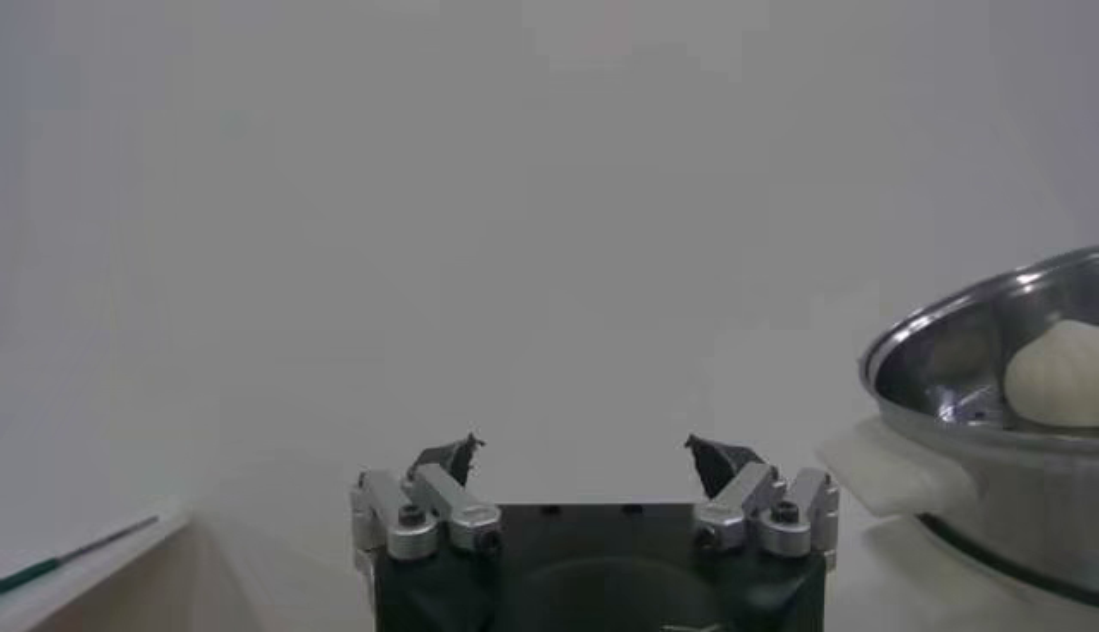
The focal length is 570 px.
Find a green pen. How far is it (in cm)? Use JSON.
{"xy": [40, 569], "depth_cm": 60.9}
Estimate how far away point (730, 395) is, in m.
0.623
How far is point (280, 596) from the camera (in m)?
0.660
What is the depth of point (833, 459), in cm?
31.2
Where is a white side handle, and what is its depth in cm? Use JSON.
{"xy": [902, 480], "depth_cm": 27.1}
